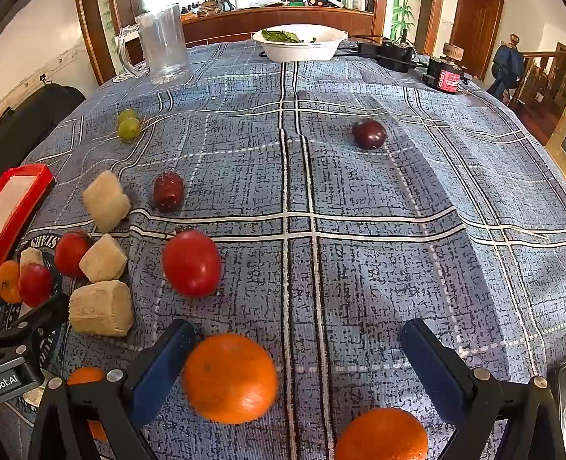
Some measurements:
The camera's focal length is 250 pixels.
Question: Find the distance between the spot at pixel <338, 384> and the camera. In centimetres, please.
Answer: Around 9.1 centimetres.

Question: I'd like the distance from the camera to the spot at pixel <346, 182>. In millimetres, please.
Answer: Around 164 millimetres.

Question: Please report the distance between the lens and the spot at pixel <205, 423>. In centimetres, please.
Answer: Around 8.1 centimetres.

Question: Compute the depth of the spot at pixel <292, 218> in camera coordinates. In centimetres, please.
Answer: Around 14.8 centimetres.

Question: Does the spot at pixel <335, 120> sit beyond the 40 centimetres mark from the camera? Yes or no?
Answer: No.

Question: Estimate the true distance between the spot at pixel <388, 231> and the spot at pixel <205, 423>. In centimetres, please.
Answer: Around 14.0 centimetres.

